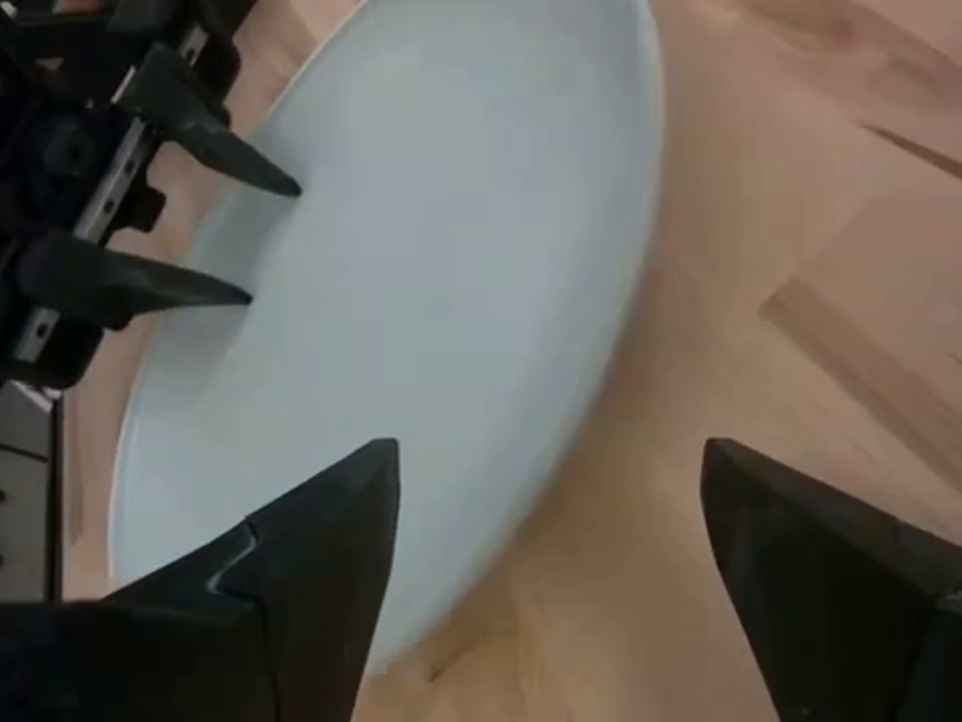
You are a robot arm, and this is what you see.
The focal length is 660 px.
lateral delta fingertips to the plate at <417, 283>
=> left by 42mm
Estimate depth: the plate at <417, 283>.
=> about 219mm
